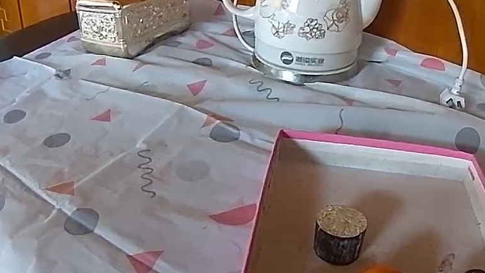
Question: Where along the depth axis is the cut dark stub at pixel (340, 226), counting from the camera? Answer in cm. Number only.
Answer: 25

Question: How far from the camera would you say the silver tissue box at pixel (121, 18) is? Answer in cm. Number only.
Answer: 51

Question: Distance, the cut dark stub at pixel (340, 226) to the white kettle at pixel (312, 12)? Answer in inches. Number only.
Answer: 12

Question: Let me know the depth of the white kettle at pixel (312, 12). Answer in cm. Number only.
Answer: 44

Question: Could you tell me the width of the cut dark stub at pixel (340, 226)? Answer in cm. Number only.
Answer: 3

